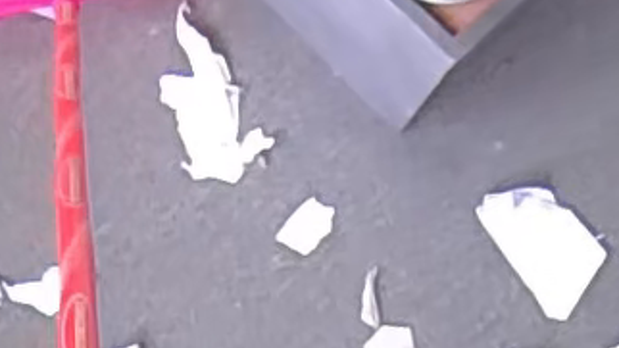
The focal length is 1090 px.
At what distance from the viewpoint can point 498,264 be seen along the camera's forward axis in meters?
1.171

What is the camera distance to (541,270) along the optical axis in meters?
1.170

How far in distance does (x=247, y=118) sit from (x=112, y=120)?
5.72 inches

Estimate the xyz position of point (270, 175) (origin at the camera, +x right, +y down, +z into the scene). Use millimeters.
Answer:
(-43, 2, 1162)

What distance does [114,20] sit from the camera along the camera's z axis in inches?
46.67

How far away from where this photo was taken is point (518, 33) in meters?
1.217

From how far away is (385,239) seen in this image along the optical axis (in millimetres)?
1160

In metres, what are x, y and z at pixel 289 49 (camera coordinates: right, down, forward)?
(-0.023, -0.137, 1.204)

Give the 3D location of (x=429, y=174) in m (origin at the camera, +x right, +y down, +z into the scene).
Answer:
(0.126, 0.000, 1.184)

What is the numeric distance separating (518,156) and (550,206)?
62mm

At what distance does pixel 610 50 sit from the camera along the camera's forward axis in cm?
122.7

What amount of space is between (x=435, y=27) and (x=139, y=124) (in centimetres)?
36.2

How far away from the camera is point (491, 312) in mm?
1155

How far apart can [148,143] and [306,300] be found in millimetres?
235

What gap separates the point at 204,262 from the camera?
3.715ft

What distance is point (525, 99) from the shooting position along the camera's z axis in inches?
47.46
